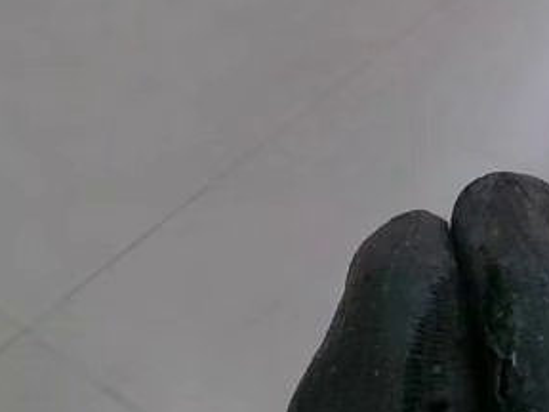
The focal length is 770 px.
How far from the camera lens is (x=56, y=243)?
35.71 inches

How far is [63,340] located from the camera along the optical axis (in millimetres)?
829

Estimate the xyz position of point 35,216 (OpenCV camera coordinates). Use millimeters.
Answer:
(-265, 9, 931)

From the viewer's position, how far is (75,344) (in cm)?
82.6

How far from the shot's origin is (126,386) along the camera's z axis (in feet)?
2.616

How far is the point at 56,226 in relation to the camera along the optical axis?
0.923 meters

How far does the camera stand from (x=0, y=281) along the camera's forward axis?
873mm

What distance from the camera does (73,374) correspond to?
80.4 centimetres

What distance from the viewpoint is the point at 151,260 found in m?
0.898

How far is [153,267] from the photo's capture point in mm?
891
